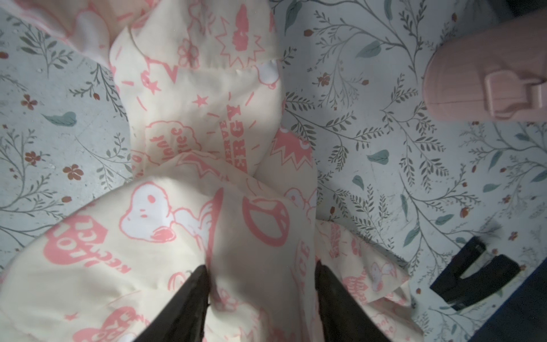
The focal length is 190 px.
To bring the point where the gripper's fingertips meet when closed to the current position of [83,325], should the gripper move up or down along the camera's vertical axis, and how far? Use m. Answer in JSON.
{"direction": "down", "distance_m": 0.031}

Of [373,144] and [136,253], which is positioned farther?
[373,144]

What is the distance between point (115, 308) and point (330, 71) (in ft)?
0.833

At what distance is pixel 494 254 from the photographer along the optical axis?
1.029 ft

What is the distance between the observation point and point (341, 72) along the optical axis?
0.701 ft

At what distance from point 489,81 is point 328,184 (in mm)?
172

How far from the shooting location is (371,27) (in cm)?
21.1

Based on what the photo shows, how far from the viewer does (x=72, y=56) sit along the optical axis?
0.574 feet

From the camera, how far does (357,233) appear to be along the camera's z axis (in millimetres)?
260

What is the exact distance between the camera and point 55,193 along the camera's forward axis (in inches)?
7.68

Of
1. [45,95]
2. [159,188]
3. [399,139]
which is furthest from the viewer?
[399,139]

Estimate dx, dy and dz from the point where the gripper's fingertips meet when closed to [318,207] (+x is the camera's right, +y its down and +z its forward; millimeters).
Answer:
(64, -6, 144)

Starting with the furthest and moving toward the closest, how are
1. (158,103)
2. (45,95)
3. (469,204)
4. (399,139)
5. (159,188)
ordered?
(469,204) → (399,139) → (45,95) → (158,103) → (159,188)

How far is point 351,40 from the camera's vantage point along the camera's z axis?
0.688 feet

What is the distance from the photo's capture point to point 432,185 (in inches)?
10.51

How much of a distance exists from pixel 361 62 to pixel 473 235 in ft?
1.020

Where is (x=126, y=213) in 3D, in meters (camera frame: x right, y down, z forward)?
(-0.068, 0.020, 0.093)

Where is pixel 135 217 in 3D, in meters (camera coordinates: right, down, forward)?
(-0.064, 0.022, 0.094)

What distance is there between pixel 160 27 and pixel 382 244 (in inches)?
12.78

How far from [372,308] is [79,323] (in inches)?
12.15

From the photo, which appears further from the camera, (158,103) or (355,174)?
(355,174)

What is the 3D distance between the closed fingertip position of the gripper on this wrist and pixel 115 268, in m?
0.081

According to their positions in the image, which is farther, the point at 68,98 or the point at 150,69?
the point at 68,98

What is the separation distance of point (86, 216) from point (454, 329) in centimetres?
53.7

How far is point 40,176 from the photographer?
0.190 meters

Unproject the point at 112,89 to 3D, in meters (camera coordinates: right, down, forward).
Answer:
(-0.150, -0.072, 0.186)

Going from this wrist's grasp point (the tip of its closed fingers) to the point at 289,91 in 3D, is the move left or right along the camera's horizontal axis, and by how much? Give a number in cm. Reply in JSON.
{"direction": "right", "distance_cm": 2.4}
